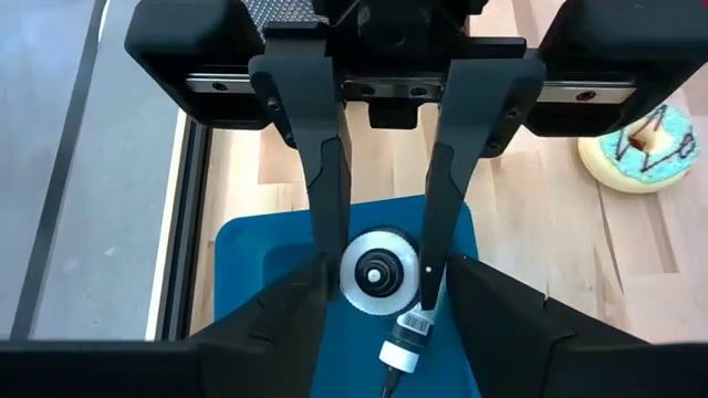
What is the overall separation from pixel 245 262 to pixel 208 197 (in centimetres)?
9.4

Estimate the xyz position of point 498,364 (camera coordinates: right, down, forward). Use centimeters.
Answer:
(3.0, 3.5, 7.7)

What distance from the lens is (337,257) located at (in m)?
0.116

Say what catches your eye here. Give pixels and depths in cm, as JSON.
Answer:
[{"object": "white ribbed bottle cap", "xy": [374, 274], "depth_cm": 11.4}]

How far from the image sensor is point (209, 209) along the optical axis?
351 mm

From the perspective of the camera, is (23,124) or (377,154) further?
(23,124)

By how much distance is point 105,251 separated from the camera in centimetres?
135.5

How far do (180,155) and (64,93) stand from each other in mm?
1733

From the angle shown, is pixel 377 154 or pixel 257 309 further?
pixel 377 154

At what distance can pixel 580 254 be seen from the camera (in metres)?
0.295

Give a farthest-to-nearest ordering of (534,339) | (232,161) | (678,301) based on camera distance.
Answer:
(232,161) → (678,301) → (534,339)

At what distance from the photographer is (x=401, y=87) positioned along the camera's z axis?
141 mm

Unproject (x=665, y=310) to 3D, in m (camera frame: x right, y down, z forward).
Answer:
(0.239, 0.083, 0.275)

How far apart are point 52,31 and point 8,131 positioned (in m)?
0.525

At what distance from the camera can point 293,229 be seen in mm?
286

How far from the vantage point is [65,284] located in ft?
4.389

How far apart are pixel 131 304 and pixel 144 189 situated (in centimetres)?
44.0

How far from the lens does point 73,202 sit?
1.429m
